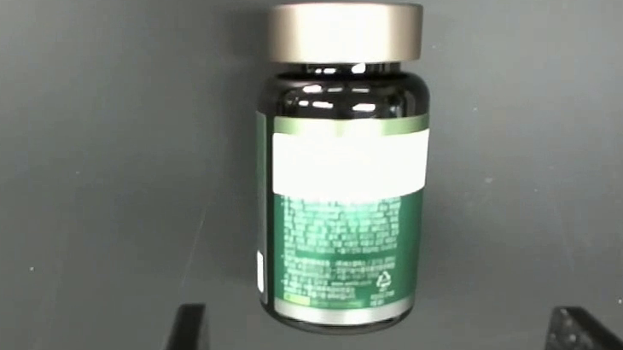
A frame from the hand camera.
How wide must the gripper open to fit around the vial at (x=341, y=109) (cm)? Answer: 6.1 centimeters
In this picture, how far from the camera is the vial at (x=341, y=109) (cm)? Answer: 21.2 centimeters
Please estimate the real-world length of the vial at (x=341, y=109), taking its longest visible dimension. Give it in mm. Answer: 116 millimeters
